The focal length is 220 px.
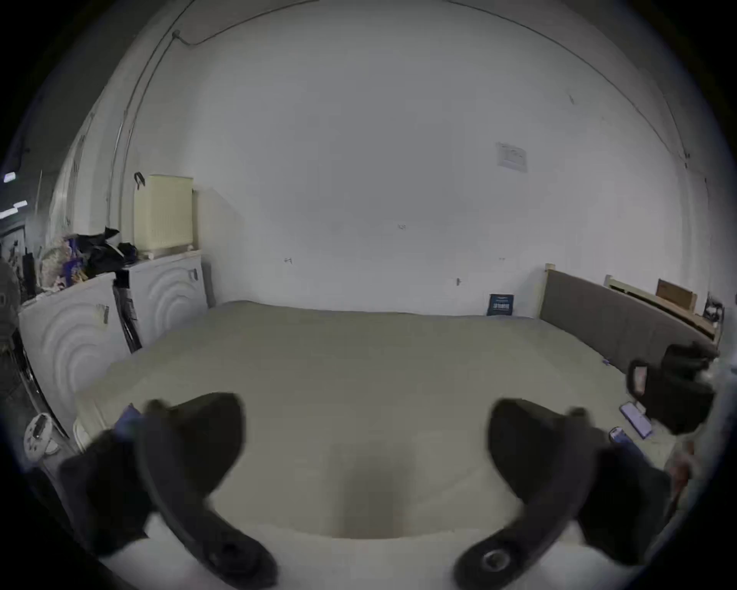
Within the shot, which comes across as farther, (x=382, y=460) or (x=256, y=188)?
(x=256, y=188)

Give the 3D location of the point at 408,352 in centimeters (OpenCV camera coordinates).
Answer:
(14.5, 20.8, 78.1)

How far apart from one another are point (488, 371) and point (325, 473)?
0.584m

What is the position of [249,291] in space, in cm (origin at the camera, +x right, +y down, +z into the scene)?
(-77.4, -2.7, 127.5)

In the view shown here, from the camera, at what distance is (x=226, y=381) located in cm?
53.7

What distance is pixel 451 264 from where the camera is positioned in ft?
3.766

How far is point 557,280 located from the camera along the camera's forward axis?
934 millimetres

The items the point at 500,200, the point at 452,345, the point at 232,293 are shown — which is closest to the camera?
the point at 452,345

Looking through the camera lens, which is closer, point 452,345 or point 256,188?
point 452,345

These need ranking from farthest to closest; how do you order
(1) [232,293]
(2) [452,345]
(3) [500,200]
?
1. (1) [232,293]
2. (3) [500,200]
3. (2) [452,345]

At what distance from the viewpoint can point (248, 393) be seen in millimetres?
509

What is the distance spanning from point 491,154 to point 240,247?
5.316 ft

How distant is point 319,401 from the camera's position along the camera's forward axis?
51.9 cm

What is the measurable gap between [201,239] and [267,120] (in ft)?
3.001

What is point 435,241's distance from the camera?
112.2 cm

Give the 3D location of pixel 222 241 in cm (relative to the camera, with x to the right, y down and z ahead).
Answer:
(-96.8, -35.7, 119.8)

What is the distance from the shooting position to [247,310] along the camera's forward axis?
1110 mm

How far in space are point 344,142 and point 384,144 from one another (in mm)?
222

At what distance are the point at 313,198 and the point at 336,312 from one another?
0.649 m

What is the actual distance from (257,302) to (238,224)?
512 millimetres

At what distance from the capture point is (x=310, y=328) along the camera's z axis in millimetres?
961

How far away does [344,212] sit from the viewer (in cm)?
111.3

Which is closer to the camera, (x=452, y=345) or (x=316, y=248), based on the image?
(x=452, y=345)
